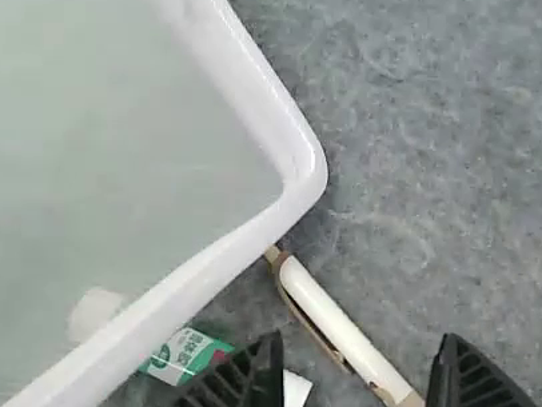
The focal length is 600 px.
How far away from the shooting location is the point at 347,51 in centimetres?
26.8

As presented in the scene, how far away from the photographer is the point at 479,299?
0.22 meters

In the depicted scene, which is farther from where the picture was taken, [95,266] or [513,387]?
[95,266]

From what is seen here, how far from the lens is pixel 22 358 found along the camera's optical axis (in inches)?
7.99

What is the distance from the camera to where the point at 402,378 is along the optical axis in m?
0.19

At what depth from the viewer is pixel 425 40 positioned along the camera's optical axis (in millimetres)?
271

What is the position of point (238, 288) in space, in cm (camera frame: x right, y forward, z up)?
(-1.2, 21.9, -3.1)

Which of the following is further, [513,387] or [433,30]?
[433,30]

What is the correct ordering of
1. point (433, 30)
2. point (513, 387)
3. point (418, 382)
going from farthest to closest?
point (433, 30) → point (418, 382) → point (513, 387)

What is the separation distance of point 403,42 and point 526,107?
0.06 m

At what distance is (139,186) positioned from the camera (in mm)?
232

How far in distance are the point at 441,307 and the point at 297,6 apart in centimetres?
15.2

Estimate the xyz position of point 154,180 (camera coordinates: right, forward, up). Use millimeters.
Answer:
(-44, 234, 8)

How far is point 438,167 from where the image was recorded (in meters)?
0.24

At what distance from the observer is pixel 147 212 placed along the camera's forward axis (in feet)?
0.75

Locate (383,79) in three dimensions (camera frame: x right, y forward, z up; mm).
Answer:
(49, 261, 53)

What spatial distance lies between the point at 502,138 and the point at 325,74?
80 millimetres

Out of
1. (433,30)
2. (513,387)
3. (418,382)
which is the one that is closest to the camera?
(513,387)

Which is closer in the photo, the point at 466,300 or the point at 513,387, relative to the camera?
the point at 513,387

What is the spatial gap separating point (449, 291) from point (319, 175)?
64mm

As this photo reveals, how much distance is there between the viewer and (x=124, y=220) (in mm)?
227

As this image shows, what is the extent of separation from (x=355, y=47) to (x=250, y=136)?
0.222 ft
